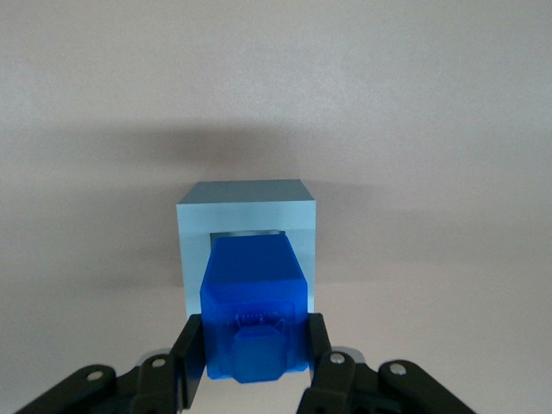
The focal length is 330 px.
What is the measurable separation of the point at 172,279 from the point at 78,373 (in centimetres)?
21.1

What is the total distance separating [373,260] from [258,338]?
0.688 feet

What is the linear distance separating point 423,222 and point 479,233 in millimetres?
59

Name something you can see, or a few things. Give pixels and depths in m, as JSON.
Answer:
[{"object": "small faceted knob", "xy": [256, 347], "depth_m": 0.131}]

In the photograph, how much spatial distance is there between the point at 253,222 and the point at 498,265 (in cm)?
26.2

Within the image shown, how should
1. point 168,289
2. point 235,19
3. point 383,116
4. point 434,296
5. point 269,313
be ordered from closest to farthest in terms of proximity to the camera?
point 269,313, point 235,19, point 383,116, point 168,289, point 434,296

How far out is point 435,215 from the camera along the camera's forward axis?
308 mm

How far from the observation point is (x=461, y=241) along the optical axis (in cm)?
31.7

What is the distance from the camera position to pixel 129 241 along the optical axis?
29.6cm

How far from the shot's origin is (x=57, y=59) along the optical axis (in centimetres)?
25.5

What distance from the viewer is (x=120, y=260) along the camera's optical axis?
0.983 ft

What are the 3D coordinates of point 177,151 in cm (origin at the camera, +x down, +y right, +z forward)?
(-4.7, -8.6, 27.9)

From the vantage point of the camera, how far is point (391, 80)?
0.275 meters

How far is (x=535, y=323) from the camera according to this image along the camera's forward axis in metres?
0.346

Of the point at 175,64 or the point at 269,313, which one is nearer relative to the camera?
the point at 269,313

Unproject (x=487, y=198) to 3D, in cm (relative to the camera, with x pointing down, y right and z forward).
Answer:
(-0.8, 19.4, 30.7)

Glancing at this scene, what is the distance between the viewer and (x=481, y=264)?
0.324m
